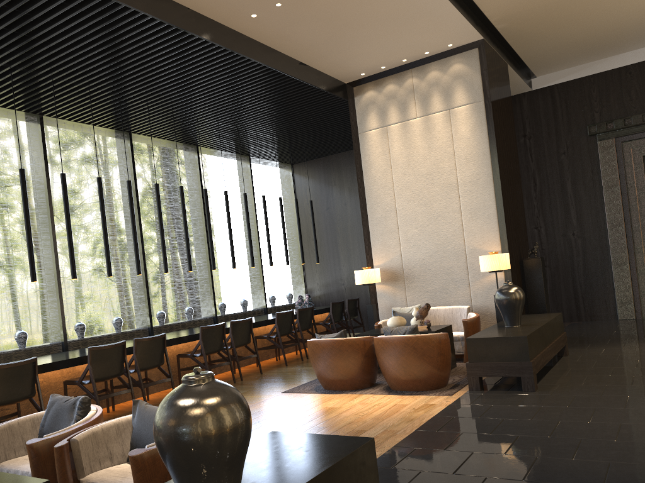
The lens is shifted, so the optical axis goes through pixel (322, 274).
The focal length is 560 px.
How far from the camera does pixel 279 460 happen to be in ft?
7.63

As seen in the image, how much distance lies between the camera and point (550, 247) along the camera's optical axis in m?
9.92

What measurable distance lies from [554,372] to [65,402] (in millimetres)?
4660

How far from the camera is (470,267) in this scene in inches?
302

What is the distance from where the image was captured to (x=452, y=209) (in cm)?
776

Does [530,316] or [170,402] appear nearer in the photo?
[170,402]

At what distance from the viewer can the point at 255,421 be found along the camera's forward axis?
5220 millimetres

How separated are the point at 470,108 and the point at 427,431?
4.91 metres

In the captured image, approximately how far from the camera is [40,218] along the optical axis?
7785 millimetres

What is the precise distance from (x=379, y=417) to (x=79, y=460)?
2.61 metres

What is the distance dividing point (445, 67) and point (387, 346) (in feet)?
14.0

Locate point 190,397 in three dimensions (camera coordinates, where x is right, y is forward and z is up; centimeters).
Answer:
(-40, 170, -37)

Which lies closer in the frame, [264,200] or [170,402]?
[170,402]

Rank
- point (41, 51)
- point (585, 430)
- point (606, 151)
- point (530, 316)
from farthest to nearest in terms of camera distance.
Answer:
point (606, 151) > point (530, 316) > point (41, 51) > point (585, 430)

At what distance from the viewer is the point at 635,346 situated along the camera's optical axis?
6.80 meters

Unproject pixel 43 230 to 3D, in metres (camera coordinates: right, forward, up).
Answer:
(-3.89, 7.77, 0.61)

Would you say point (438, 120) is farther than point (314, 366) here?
Yes

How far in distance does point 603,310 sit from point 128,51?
831cm

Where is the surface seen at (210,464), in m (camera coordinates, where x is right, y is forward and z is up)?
(-0.34, 1.67, -0.57)

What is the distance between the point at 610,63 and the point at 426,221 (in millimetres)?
4496

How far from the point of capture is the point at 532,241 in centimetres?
1008

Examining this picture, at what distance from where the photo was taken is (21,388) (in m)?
5.17

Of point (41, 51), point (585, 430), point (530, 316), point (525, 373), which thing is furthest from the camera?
point (530, 316)
